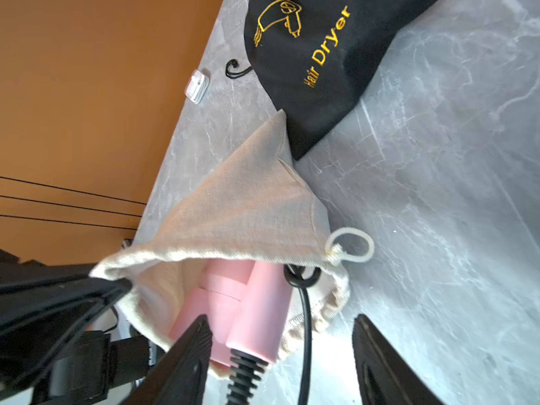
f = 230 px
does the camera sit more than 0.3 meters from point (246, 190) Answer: no
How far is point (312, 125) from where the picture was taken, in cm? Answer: approx. 26.7 centimeters
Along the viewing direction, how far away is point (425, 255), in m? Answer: approx. 0.180 meters
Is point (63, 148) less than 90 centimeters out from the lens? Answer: yes
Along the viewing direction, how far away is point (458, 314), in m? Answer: approx. 0.161 meters
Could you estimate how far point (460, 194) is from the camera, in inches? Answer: approx. 6.8 inches
